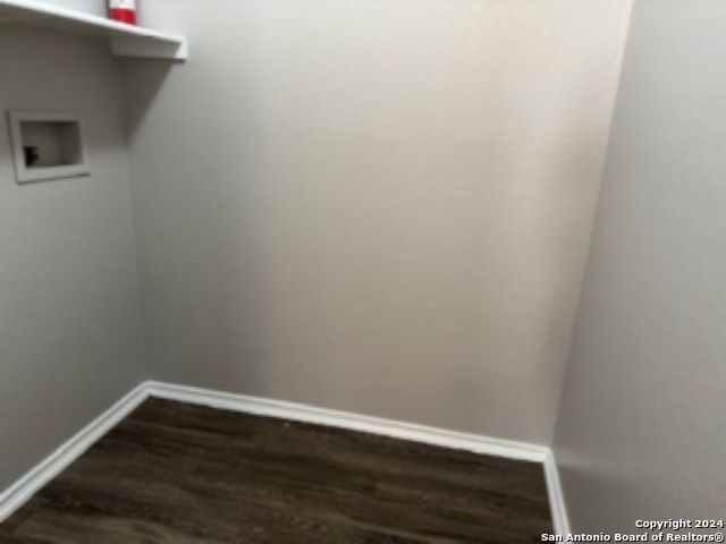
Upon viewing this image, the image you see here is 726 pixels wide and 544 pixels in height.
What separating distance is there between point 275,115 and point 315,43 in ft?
0.95

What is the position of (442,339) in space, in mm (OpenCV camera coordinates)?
(314, 265, 1850)

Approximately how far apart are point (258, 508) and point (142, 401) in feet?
2.94

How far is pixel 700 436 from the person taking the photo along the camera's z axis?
76cm

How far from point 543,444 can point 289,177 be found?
57.6 inches

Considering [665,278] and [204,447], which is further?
[204,447]

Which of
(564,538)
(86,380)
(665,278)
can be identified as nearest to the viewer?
(665,278)

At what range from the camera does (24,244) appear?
1.53 metres

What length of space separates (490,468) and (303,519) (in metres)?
0.75

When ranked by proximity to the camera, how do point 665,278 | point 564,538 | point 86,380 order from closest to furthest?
point 665,278
point 564,538
point 86,380

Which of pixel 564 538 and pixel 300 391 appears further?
pixel 300 391

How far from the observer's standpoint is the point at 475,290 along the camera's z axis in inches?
69.5

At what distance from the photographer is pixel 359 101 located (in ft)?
5.52

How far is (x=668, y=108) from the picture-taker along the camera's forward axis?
1034 mm

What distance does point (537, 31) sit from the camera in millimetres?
1493

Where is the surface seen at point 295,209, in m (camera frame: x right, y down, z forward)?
(-0.26, -0.25, 1.84)

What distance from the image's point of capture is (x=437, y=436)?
1970mm

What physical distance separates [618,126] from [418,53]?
679 millimetres

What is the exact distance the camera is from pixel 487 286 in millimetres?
1750

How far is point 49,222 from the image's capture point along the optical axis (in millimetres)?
1616

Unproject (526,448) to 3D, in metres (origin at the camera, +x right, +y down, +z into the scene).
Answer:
(0.66, 0.71, 1.90)

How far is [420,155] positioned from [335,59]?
452 mm

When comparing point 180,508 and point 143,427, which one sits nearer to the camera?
point 180,508
